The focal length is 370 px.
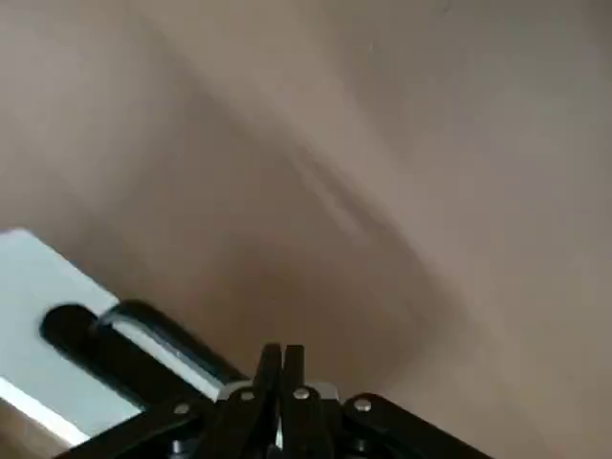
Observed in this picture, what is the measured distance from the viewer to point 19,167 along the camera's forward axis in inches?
12.48

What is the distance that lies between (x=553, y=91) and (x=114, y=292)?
399mm

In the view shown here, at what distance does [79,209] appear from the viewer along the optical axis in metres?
0.32

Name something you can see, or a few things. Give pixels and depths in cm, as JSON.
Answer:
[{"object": "handle", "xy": [170, 332], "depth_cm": 17.4}]

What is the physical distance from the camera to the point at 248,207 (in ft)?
1.02

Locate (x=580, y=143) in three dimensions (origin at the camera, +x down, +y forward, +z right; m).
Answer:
(-0.066, 0.276, 0.206)

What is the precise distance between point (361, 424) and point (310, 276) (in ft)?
0.74

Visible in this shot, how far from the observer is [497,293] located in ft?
1.03

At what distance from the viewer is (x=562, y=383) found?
33.1cm

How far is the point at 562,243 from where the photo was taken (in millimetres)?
297

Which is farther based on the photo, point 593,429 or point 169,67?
point 593,429

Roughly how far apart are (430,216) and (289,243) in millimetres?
119

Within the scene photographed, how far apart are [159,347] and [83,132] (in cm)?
22.1

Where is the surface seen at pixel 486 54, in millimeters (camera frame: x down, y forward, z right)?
(-128, 265, 129)

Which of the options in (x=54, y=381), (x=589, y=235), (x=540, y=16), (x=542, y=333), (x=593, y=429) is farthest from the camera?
(x=593, y=429)

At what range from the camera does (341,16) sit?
0.27 m

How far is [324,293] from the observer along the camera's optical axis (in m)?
0.33

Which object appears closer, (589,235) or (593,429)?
(589,235)
